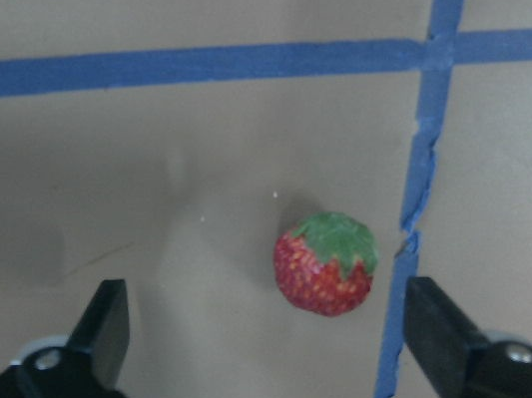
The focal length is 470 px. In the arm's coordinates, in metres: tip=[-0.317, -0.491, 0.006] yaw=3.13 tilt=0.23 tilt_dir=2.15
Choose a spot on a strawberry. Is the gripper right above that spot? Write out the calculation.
Strawberry: pixel (326, 256)
Spot straight below the gripper: (260, 276)
Offset right in the image ≈ 0.020 m
Offset up in the image ≈ 0.015 m
Image right, in the arm's axes = (cos(yaw), sin(yaw)) = (cos(3.13), sin(3.13)) = (-1.000, 0.012)
Image up, in the arm's axes = (-sin(yaw), cos(yaw)) = (-0.012, -1.000)
Move = offset right × image right + offset up × image up = 0.020 × (-1.000, 0.012) + 0.015 × (-0.012, -1.000) = (-0.020, -0.015) m
Target = tip + move = (-0.317, -0.491) + (-0.020, -0.015) = (-0.337, -0.506) m
Length of the move = √((-0.020)² + (-0.015)²) = 0.025 m
Lined up (within 0.02 m)? 0.025 ≥ 0.02, so no
